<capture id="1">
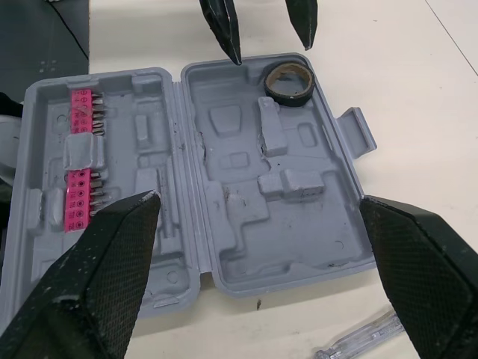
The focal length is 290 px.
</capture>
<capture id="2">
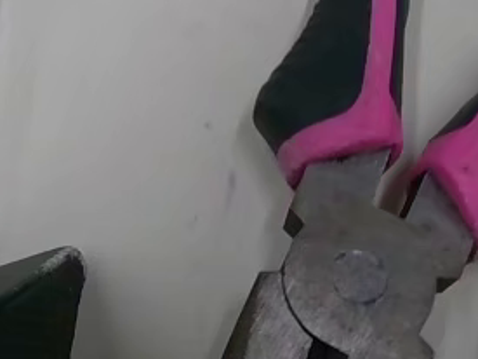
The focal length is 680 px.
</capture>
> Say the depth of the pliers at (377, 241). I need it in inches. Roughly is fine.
4
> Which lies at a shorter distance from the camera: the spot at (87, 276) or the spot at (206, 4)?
spot at (87, 276)
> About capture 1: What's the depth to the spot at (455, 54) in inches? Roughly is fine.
12
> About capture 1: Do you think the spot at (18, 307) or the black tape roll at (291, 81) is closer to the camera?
spot at (18, 307)
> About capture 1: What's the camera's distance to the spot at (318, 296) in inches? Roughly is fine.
8
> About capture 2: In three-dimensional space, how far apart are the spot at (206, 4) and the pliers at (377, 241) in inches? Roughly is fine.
2
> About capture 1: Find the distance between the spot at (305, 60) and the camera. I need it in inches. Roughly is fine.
11
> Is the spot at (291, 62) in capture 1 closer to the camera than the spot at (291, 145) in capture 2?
no
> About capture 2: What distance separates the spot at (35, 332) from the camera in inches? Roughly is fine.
3
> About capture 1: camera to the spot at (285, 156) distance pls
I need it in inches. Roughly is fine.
9
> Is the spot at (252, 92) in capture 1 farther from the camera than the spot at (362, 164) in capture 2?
yes
